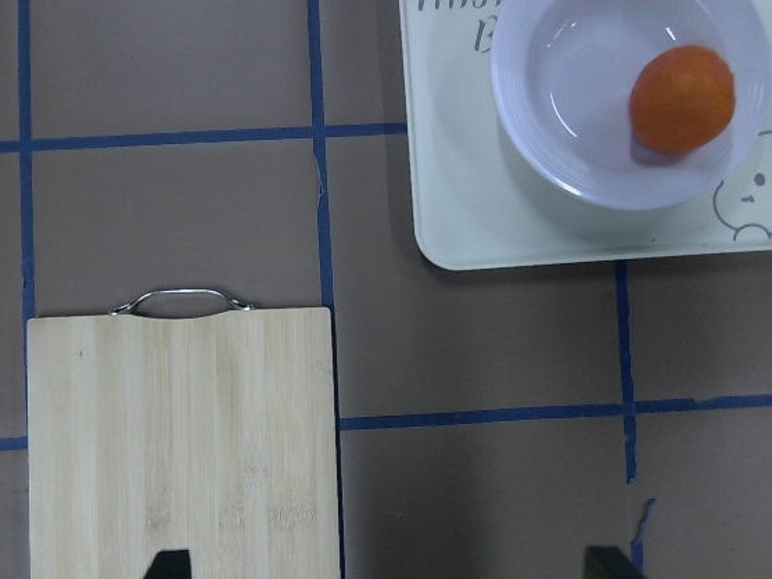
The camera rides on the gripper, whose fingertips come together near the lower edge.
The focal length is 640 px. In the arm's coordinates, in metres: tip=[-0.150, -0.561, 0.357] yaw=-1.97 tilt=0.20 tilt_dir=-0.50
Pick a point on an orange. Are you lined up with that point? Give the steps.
Orange: at (683, 90)
Where the gripper would land: (343, 445)
Offset right in the image: about 0.243 m
Offset up in the image: about 0.252 m
Image right, in the arm's axes = (cos(yaw), sin(yaw)) = (cos(-1.97), sin(-1.97)) = (-0.389, -0.921)
Image up, in the arm's axes = (-sin(yaw), cos(yaw)) = (0.921, -0.389)
Move = offset right * image right + offset up * image up = 0.243 * (-0.389, -0.921) + 0.252 * (0.921, -0.389) = (0.138, -0.322) m
Target = tip + move = (-0.150, -0.561) + (0.138, -0.322) = (-0.012, -0.883) m
Length of the move = sqrt(0.138^2 + (-0.322)^2) = 0.350 m
Lined up (within 0.02 m)? 0.350 >= 0.02, so no
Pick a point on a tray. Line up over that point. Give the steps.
Tray: at (487, 214)
Where the gripper would land: (343, 445)
Offset right in the image: about 0.119 m
Offset up in the image: about 0.185 m
Image right, in the arm's axes = (cos(yaw), sin(yaw)) = (cos(-1.97), sin(-1.97)) = (-0.389, -0.921)
Image up, in the arm's axes = (-sin(yaw), cos(yaw)) = (0.921, -0.389)
Move = offset right * image right + offset up * image up = 0.119 * (-0.389, -0.921) + 0.185 * (0.921, -0.389) = (0.124, -0.182) m
Target = tip + move = (-0.150, -0.561) + (0.124, -0.182) = (-0.026, -0.743) m
Length of the move = sqrt(0.124^2 + (-0.182)^2) = 0.220 m
Already lined up (within 0.02 m)? 0.220 >= 0.02, so no
